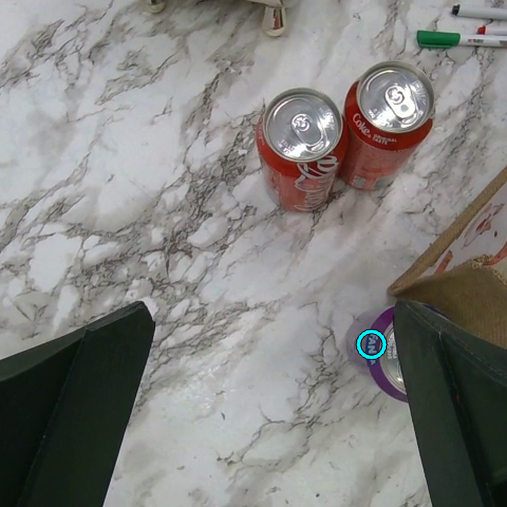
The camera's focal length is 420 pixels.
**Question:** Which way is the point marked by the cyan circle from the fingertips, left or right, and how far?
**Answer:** 5.9 centimeters to the right

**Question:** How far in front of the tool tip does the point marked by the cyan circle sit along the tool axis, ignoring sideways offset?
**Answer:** roughly 4.7 centimeters

